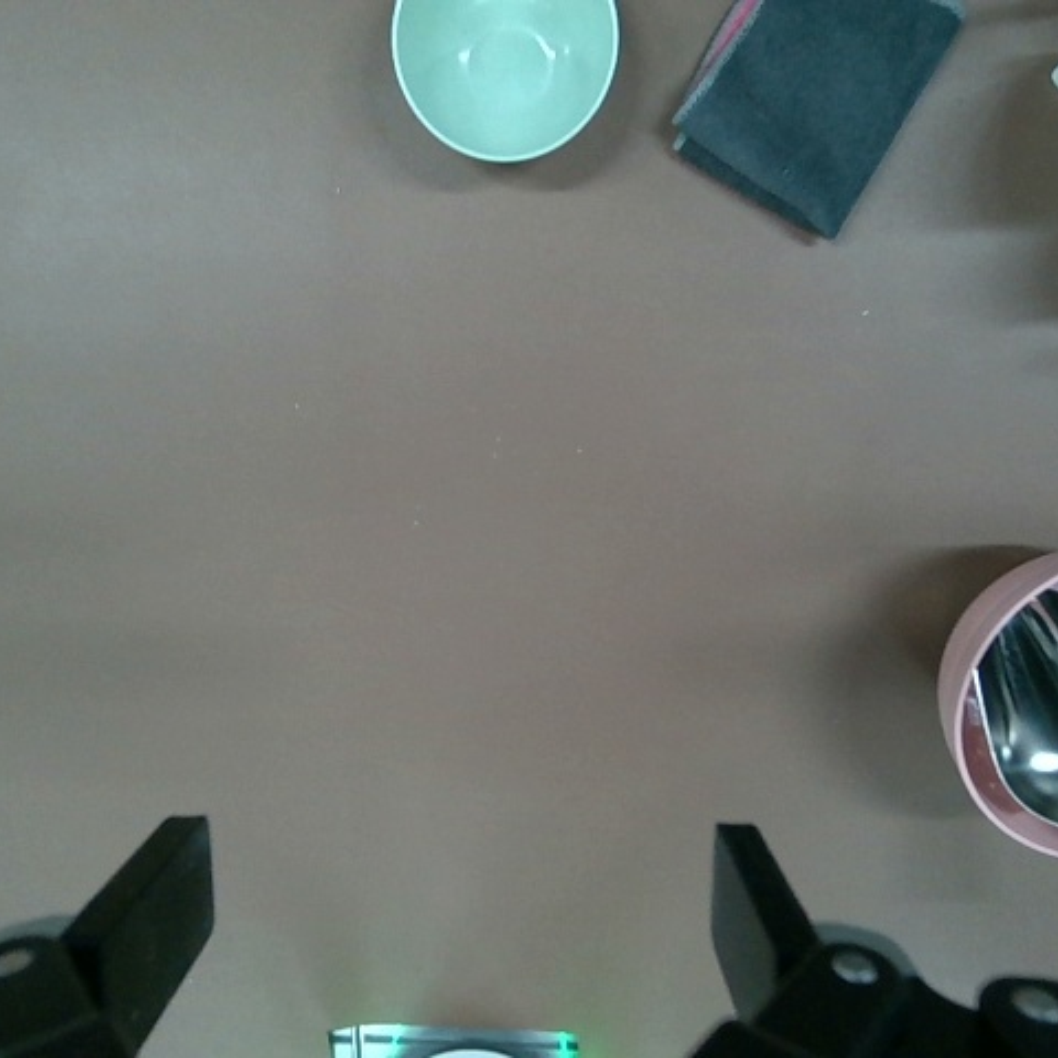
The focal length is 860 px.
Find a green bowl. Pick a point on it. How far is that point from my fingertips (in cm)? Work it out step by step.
Where the fingertips would meet: pixel (469, 843), depth ≈ 16.4 cm
Green bowl: pixel (503, 78), depth ≈ 48.9 cm
Ahead = object depth - fingertip depth = 48.9 - 16.4 = 32.5 cm
Right of the fingertips ≈ -0.2 cm
Down from the fingertips ≈ -32.2 cm
Straight-line distance = √(ahead² + right² + down²) = √(32.5² + (-0.2)² + (-32.2)²) = 45.8 cm
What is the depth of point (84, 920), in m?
0.116
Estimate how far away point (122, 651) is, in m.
0.595
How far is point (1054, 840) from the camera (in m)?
0.522
